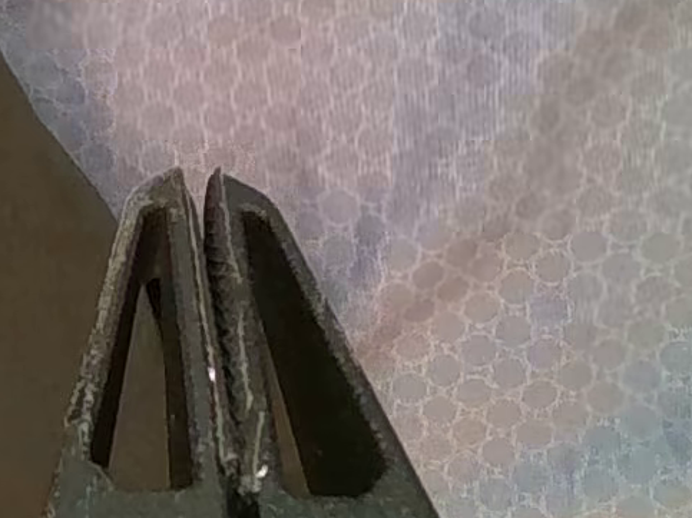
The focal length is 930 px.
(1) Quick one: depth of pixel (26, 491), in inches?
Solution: About 7.5 in.
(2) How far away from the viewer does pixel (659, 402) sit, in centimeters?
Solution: About 21.6 cm.
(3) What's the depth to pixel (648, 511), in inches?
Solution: About 8.7 in.
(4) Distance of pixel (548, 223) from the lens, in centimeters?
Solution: About 21.0 cm.
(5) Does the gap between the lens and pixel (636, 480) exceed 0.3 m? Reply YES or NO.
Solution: NO.
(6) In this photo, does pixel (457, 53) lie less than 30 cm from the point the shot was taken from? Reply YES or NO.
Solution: YES.
